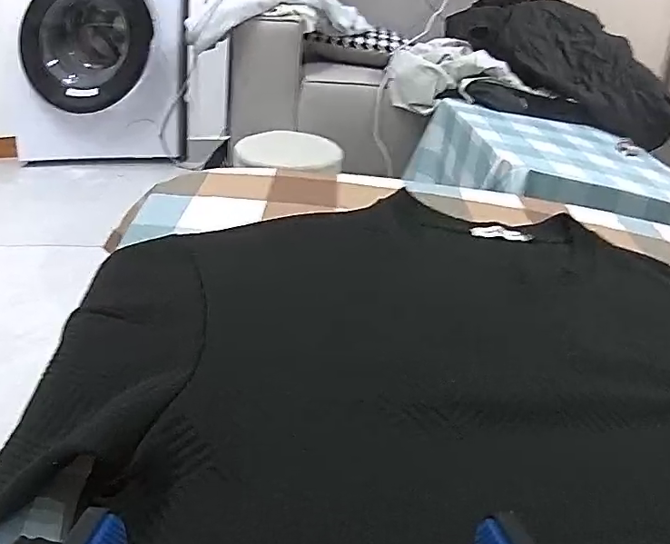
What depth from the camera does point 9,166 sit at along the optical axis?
1.878m

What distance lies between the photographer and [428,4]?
6.388 feet

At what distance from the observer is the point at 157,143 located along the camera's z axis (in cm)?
181.1

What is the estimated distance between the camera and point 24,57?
154.6 cm

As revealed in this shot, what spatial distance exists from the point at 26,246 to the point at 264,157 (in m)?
0.701

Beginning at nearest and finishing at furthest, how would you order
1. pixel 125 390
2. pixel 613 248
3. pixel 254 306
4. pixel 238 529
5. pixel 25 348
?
1. pixel 238 529
2. pixel 125 390
3. pixel 254 306
4. pixel 613 248
5. pixel 25 348

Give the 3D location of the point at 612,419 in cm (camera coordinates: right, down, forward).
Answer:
(20.2, 9.8, 36.0)

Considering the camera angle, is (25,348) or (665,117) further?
(665,117)

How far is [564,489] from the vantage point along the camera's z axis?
298mm

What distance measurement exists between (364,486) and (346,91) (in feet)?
4.607

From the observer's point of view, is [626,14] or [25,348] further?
[626,14]

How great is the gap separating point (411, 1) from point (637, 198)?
120.9cm

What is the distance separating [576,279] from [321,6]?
156.4 centimetres

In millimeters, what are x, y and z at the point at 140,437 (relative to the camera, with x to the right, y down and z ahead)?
(-100, 83, 268)

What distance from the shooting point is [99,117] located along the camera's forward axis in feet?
5.765

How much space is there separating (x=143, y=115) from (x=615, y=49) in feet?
5.558

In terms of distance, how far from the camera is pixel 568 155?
1.284 meters

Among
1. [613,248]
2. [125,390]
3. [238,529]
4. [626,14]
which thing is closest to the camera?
[238,529]

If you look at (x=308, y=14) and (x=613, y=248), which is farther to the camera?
(x=308, y=14)

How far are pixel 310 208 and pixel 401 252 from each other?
0.389ft

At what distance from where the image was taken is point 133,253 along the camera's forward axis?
438 millimetres

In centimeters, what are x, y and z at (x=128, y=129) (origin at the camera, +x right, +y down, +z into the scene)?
(-68.7, -50.5, 178.3)

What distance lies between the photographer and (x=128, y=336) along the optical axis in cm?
35.1
